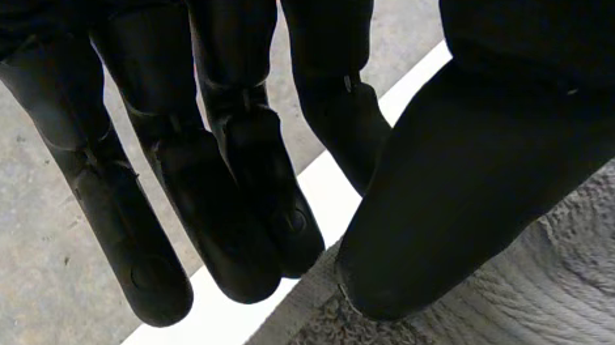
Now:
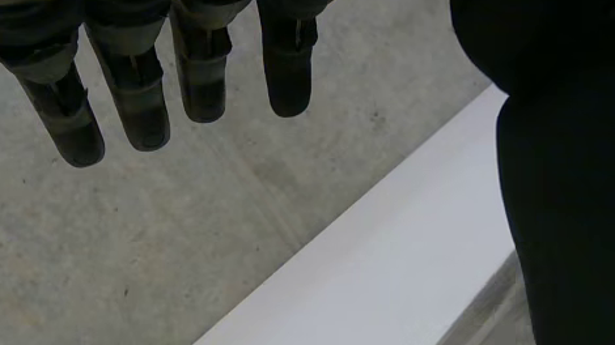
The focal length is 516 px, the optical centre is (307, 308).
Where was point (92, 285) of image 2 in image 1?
[24, 253]
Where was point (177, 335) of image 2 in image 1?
[130, 307]
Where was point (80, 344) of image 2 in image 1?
[14, 323]
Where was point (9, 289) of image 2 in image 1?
out of view
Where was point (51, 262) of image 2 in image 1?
out of view
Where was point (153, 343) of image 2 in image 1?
[102, 317]
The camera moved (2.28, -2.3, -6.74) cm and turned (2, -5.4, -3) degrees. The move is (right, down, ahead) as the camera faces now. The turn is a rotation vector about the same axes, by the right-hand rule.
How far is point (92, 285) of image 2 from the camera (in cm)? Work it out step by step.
Same point in image 1: (24, 253)
Lens distortion: small
With the camera's turn undone = (24, 253) rotated by (-2, 5.4, 3) degrees = (88, 260)
Parallax in y = 260 - 285 = -25 px
Pixels from centre = 260 - 308 = -48 px
Depth = (focal length * move down - pixels from centre * move ahead) / parallax = (516 * (-2.3) - (-48) * (-6.74)) / (-25) = (-1186.8 - 323.52) / (-25) = -1510.32 / (-25) = 60.4 cm
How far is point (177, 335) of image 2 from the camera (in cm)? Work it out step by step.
Same point in image 1: (130, 307)
Lens distortion: small
With the camera's turn undone = (130, 307) rotated by (-2, 5.4, 3) degrees = (183, 317)
Parallax in y = 317 - 335 = -18 px
Pixels from centre = 317 - 308 = 9 px
Depth = (focal length * move down - pixels from centre * move ahead) / parallax = (516 * (-2.3) - 9 * (-6.74)) / (-18) = (-1186.8 - (-60.66)) / (-18) = -1126.14 / (-18) = 62.6 cm
